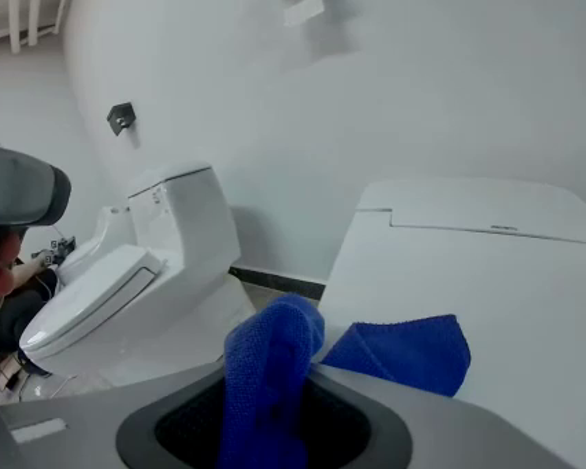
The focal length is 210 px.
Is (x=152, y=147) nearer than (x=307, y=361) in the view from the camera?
No

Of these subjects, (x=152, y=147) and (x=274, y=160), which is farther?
(x=152, y=147)

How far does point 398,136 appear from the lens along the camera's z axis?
457 millimetres

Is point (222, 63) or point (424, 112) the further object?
point (222, 63)

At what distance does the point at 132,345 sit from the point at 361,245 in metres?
0.614

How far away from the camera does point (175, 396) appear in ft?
0.175

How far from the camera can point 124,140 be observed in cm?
106.1

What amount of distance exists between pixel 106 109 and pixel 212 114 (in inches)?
44.73

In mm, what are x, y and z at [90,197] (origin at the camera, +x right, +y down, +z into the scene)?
(-1792, -385, 1360)

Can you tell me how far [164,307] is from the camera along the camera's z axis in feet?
1.589

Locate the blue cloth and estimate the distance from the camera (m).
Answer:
[268, 369], 0.079 m

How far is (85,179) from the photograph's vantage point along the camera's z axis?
1321mm

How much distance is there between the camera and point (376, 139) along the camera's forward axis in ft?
1.591

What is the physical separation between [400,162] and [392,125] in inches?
3.52

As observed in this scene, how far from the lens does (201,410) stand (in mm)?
58

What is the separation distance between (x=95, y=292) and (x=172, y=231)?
25.3 centimetres

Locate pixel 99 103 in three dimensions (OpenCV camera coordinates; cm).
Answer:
(-136.3, -101.4, 102.5)

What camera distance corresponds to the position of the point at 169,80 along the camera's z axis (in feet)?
2.244
